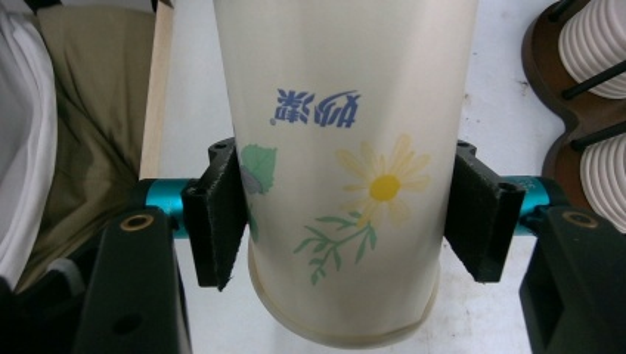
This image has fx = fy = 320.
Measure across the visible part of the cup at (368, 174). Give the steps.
Physical span: about 5.4 cm
Edges: (242, 174), (451, 174)
Span in pixels = 451 - 242 = 209 px
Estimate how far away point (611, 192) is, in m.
0.194
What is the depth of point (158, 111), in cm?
21.0
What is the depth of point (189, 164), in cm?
20.3
